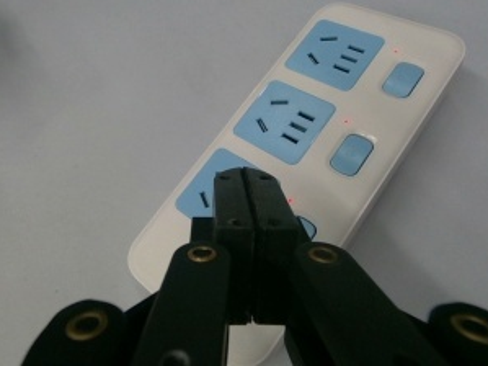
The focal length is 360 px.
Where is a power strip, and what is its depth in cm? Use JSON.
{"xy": [323, 126], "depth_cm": 15.0}
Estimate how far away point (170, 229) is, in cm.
14.9
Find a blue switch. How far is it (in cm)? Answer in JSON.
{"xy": [405, 75], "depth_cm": 15.0}
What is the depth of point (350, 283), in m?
0.062
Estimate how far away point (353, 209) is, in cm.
13.3
